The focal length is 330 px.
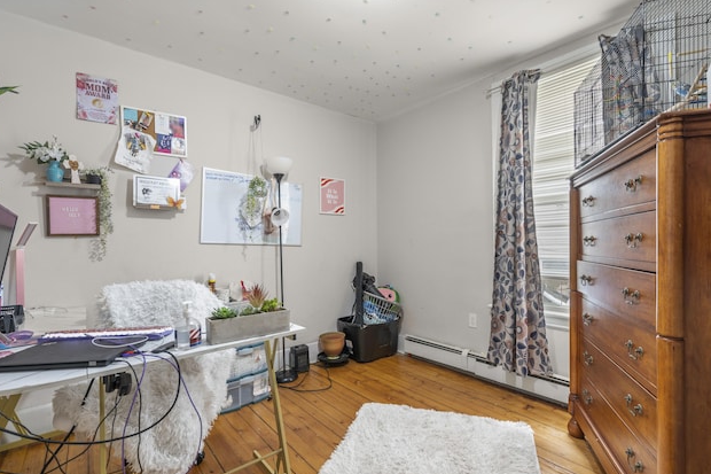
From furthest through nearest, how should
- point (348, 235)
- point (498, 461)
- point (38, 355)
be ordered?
point (348, 235)
point (498, 461)
point (38, 355)

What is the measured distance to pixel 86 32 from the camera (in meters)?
2.04

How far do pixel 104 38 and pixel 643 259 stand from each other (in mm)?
3060

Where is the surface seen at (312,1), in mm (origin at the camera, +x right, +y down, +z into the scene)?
(-237, -1286, 1814)

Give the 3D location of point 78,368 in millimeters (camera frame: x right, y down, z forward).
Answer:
(-834, 397, 980)

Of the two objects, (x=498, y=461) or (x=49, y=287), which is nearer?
(x=498, y=461)

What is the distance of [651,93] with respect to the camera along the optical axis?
1585mm

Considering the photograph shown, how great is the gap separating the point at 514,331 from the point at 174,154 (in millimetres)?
2766

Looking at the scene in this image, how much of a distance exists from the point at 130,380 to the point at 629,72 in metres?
2.73

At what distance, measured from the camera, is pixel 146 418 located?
1.32 metres

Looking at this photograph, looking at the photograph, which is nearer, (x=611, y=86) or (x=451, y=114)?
(x=611, y=86)

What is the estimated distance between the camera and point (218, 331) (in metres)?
1.26

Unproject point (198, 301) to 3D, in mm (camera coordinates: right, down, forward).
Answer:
(-818, 336, 1708)

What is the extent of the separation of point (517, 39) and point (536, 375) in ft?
7.55

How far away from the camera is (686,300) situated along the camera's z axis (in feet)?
3.10

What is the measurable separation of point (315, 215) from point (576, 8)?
235 centimetres

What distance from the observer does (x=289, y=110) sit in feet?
9.87

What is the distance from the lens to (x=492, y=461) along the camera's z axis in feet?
5.35

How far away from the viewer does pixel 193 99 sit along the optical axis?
2477 millimetres

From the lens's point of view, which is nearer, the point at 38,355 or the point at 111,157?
the point at 38,355

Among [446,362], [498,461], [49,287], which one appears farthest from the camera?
[446,362]

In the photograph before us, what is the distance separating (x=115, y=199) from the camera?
215 cm

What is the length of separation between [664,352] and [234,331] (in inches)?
56.2
